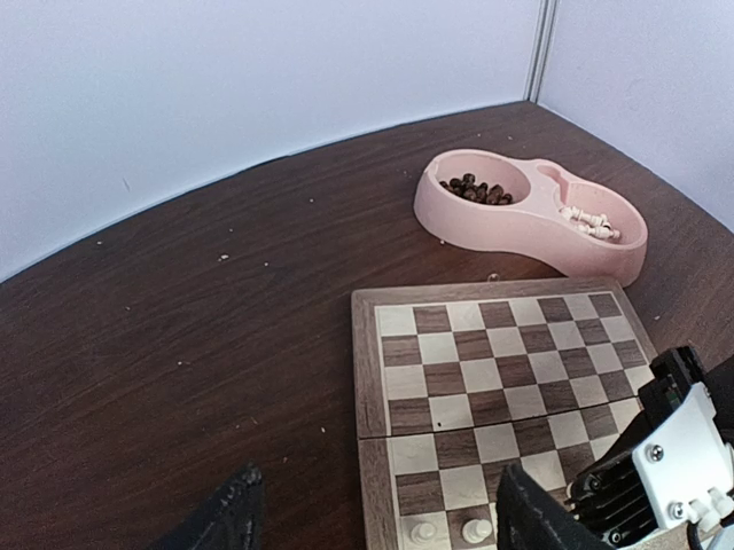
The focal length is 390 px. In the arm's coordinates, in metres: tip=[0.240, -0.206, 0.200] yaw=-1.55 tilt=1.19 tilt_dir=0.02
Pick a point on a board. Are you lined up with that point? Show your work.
Board: at (485, 377)
Where the gripper would land if lowered vertically: (376, 544)
Offset right in the image: about 0.086 m
Offset up in the image: about 0.128 m
Image right, in the arm's axes = (cos(yaw), sin(yaw)) = (cos(-1.55), sin(-1.55)) = (0.021, -1.000)
Image up, in the arm's axes = (-sin(yaw), cos(yaw)) = (1.000, 0.021)
Move = offset right * image right + offset up * image up = 0.086 * (0.021, -1.000) + 0.128 * (1.000, 0.021) = (0.130, -0.083) m
Target = tip + move = (0.240, -0.206) + (0.130, -0.083) = (0.370, -0.289) m
Distance to move = sqrt(0.130^2 + (-0.083)^2) = 0.154 m
Lined up (within 0.02 m)? 0.154 >= 0.02, so no
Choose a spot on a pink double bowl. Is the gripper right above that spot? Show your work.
Pink double bowl: at (531, 228)
Where the gripper would land if lowered vertically: (376, 544)
Offset right in the image: about 0.169 m
Offset up in the image: about 0.305 m
Image right, in the arm's axes = (cos(yaw), sin(yaw)) = (cos(-1.55), sin(-1.55)) = (0.021, -1.000)
Image up, in the arm's axes = (-sin(yaw), cos(yaw)) = (1.000, 0.021)
Move = offset right * image right + offset up * image up = 0.169 * (0.021, -1.000) + 0.305 * (1.000, 0.021) = (0.309, -0.163) m
Target = tip + move = (0.240, -0.206) + (0.309, -0.163) = (0.549, -0.369) m
Distance to move = sqrt(0.309^2 + (-0.163)^2) = 0.349 m
Lined up (within 0.02 m)? 0.349 >= 0.02, so no
